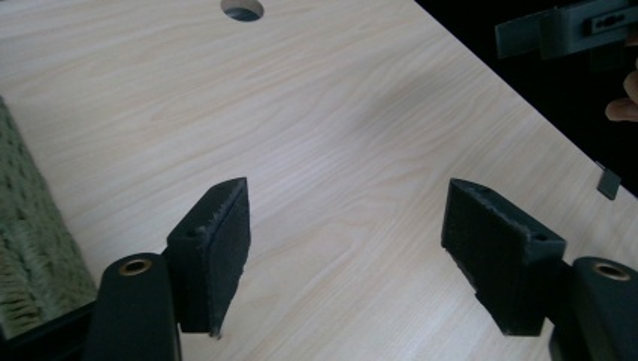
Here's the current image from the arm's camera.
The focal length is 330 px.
From the lens, pixel x=220, y=218 is about 77 mm away.
The real-world distance between pixel x=518, y=160 and pixel x=112, y=32 is approximately 454 mm.
Seen from the camera, pixel x=112, y=32 lies at a depth of 314 mm.
Pixel x=518, y=160 lies at roughly 376 mm from the camera.
Looking through the camera, pixel x=187, y=268 is about 68 mm away.
The distance between the lens and pixel x=494, y=268 is 77 mm.
Looking at pixel x=100, y=273 and pixel x=376, y=47, the camera sits closer to pixel x=100, y=273.
Pixel x=187, y=268 and pixel x=376, y=47 sit about 399 mm from each other.
